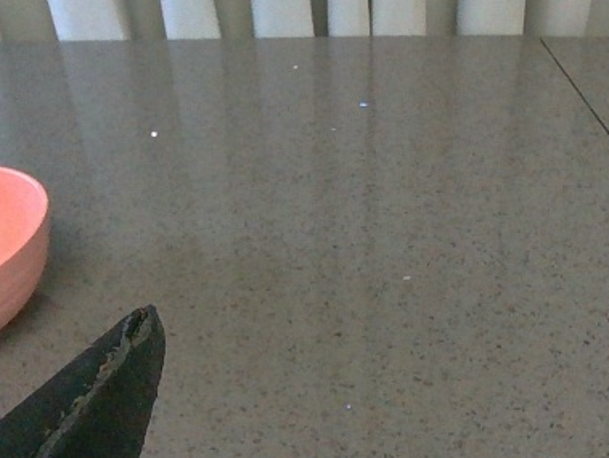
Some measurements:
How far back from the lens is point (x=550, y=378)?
The camera is 289 mm from point (x=550, y=378).
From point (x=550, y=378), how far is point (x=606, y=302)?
I get 66 mm.
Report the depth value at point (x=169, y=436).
It's roughly 281 mm from the lens.
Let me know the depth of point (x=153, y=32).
739 mm.
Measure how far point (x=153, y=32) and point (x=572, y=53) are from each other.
Just about 466 mm.
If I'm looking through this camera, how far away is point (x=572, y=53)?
The depth is 625 mm.
